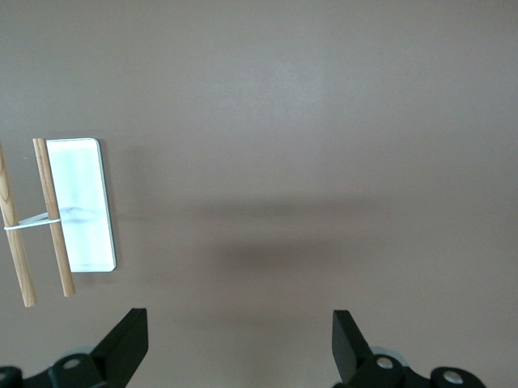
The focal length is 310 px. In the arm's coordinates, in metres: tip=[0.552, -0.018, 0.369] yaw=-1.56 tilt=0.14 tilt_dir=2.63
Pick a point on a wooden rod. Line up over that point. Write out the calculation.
Wooden rod: at (40, 143)
Spot straight below the gripper: (271, 188)
Gap right in the picture ≈ -0.310 m
Gap up in the picture ≈ 0.083 m
Picture right, in the arm's axes = (cos(yaw), sin(yaw)) = (cos(-1.56), sin(-1.56)) = (0.011, -1.000)
Picture up, in the arm's axes = (-sin(yaw), cos(yaw)) = (1.000, 0.011)
Move = gap right · picture right + gap up · picture up = -0.310 · (0.011, -1.000) + 0.083 · (1.000, 0.011) = (0.080, 0.311) m
Goal = tip + move = (0.552, -0.018) + (0.080, 0.311) = (0.632, 0.293) m
Length of the move = √(0.080² + 0.311²) = 0.321 m
Lined up to begin with (within 0.02 m)? 0.321 ≥ 0.02, so no
